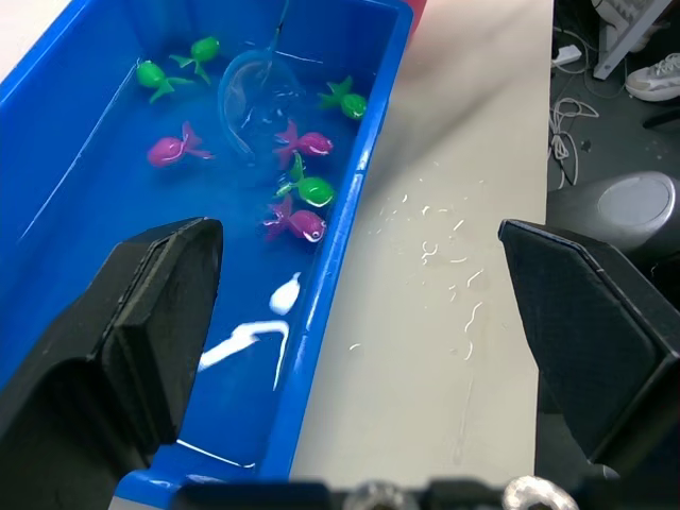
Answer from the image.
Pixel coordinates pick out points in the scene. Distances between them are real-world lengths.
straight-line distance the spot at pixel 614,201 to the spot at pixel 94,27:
0.415 metres
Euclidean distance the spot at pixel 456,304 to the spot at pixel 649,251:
0.202 metres
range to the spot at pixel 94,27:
0.233 metres
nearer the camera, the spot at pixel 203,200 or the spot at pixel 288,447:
the spot at pixel 288,447
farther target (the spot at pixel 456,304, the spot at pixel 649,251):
the spot at pixel 649,251
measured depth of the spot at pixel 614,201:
0.368 metres
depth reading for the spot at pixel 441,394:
0.252 metres
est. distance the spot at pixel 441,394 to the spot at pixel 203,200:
0.187 metres
